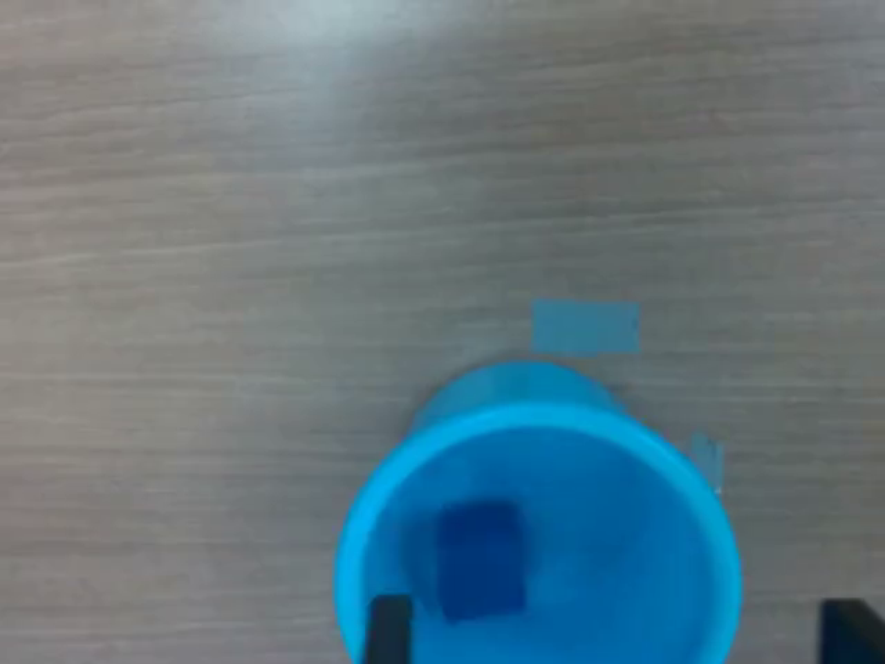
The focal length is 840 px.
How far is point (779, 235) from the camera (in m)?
0.260
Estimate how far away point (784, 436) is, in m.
0.274
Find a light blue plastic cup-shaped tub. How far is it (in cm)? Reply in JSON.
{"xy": [634, 574], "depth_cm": 26.6}
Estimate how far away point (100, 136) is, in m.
0.265
